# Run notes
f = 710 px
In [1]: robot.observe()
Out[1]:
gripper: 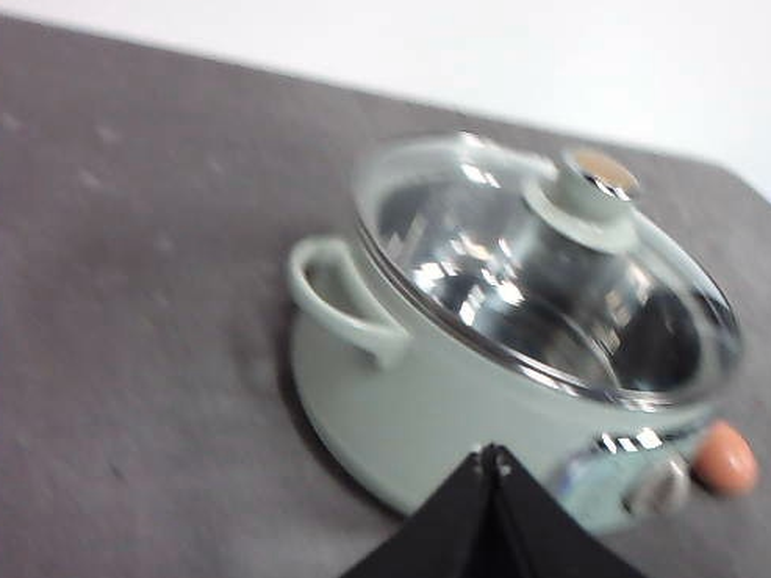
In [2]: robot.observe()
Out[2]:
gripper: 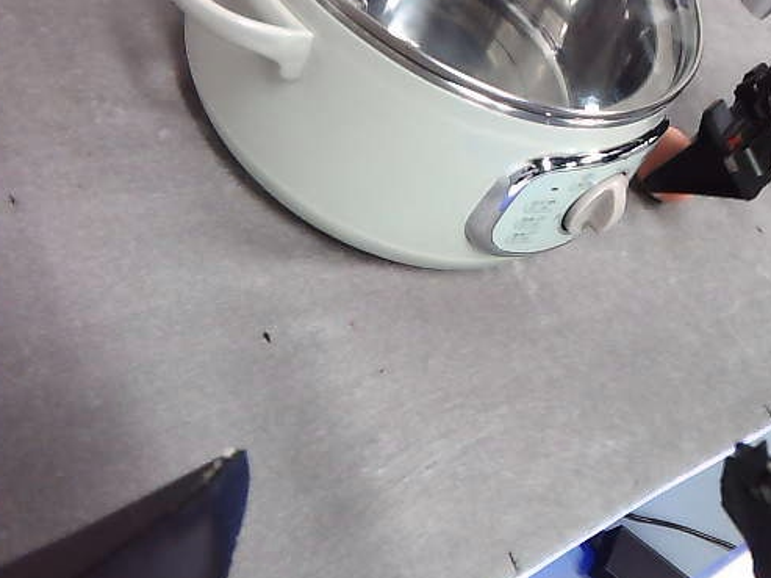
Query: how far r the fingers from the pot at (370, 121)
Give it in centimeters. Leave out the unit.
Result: 20
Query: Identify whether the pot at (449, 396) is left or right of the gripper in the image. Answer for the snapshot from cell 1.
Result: left
